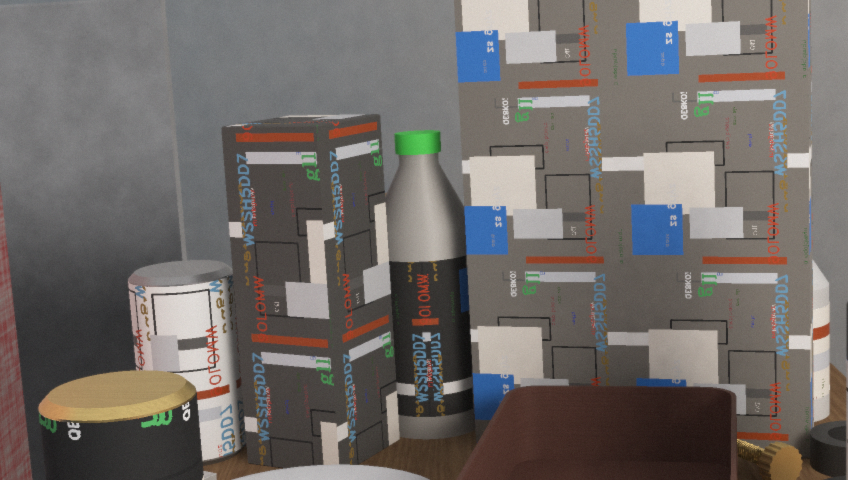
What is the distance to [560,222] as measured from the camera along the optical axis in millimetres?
813

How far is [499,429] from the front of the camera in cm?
75.2

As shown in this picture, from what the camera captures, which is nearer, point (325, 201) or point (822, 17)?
point (325, 201)

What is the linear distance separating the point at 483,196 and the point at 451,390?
133 mm

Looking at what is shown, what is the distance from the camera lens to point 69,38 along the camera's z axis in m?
1.926

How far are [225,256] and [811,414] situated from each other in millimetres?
2970

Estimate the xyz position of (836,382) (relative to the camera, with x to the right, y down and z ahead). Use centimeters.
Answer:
(29.2, 10.1, 94.5)

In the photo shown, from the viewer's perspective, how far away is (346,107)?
138.15 inches

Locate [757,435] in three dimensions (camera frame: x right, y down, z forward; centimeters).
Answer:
(20.0, 11.7, 79.9)

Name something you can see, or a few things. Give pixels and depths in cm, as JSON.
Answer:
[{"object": "box", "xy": [312, 288], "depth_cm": 79.3}, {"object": "bottle", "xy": [429, 293], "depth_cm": 85.3}]

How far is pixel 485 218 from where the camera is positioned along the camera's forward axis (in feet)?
2.712

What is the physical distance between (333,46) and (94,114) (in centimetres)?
159.8

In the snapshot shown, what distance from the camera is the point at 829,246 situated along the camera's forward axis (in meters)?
3.276

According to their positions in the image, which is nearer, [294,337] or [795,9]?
[795,9]

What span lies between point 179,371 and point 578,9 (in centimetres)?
32.7

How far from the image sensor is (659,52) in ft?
2.549

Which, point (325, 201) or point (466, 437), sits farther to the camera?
point (466, 437)

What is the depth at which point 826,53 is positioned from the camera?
10.496ft
